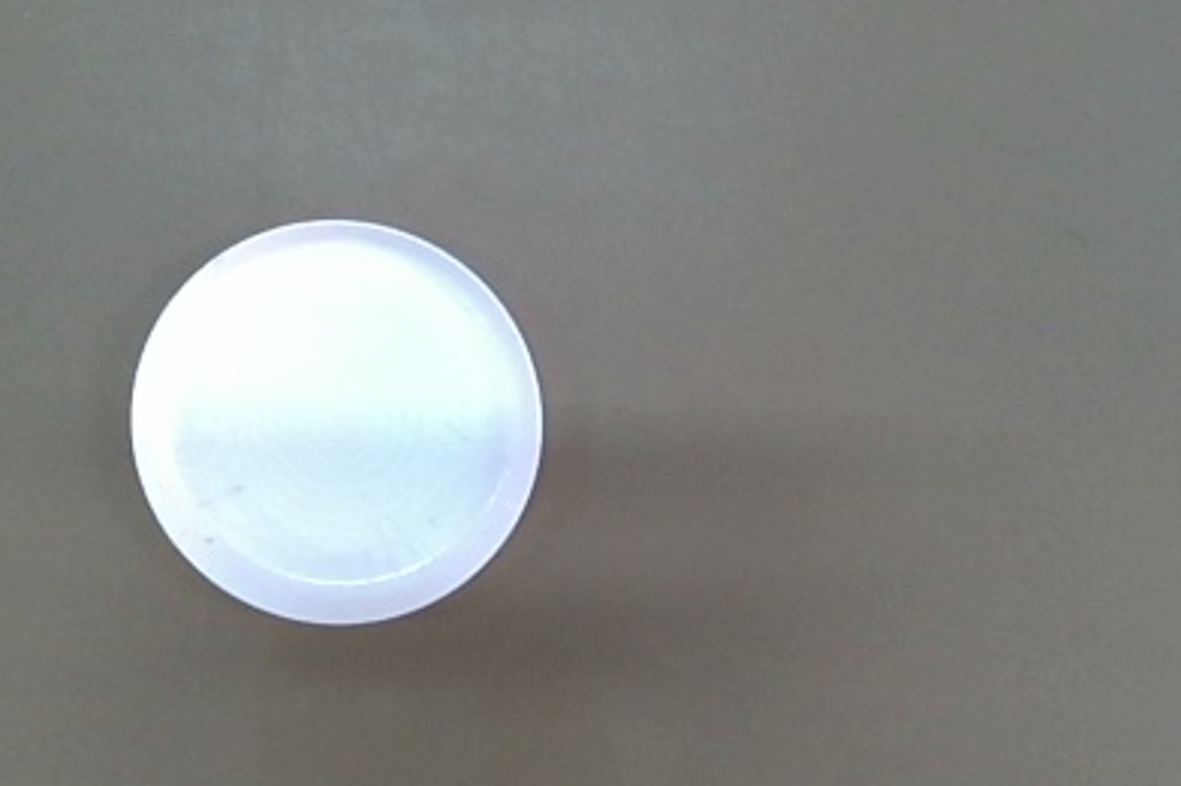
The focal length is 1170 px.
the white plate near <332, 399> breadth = 18 cm
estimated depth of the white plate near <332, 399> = 53 cm
